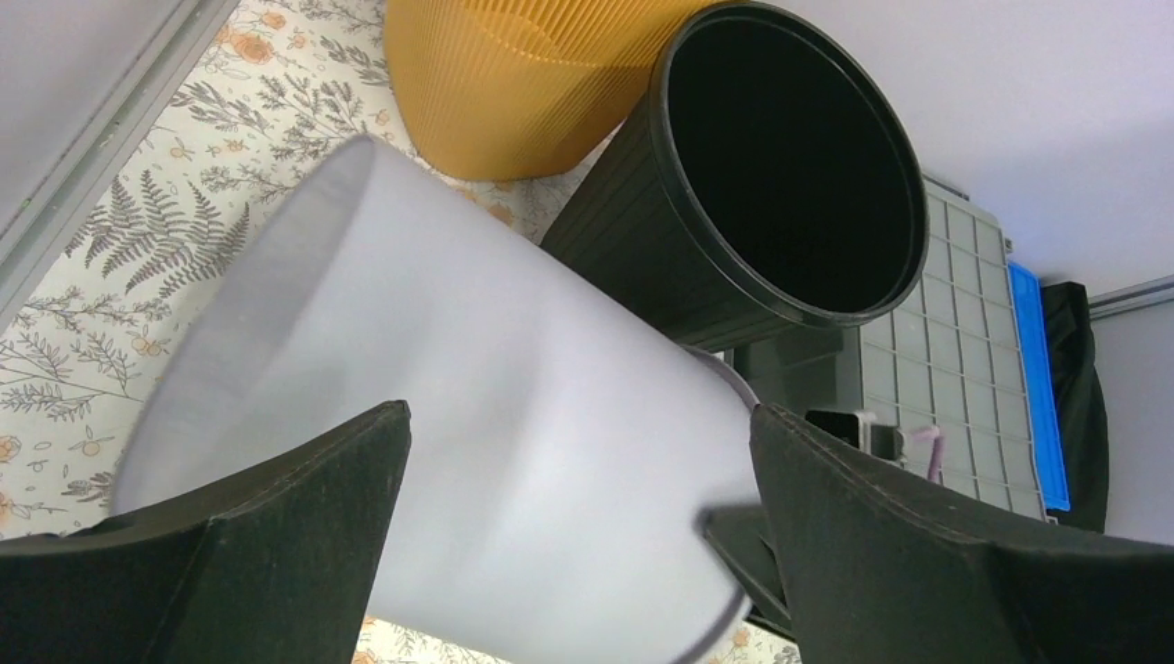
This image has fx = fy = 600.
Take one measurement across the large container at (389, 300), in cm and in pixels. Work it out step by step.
Real span ≈ 16.9 cm
Edge pixels: (399, 623), (545, 255)
Span in the image = sqrt((545 - 399)^2 + (623 - 255)^2) = 396 px
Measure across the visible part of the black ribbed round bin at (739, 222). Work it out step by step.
Real span ≈ 22.3 cm
Edge pixels: (633, 112), (909, 289)
Span in the image = sqrt((909 - 633)^2 + (289 - 112)^2) = 328 px
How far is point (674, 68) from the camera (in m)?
0.390
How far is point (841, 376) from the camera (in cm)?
52.9
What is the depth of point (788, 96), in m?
0.471
